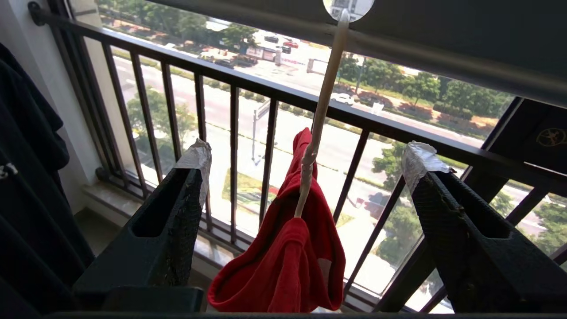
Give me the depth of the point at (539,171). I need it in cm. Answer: 49.6 cm
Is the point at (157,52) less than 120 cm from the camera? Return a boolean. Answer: true
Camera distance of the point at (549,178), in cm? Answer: 48.7 cm
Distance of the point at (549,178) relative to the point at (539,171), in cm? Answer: 1.7 cm
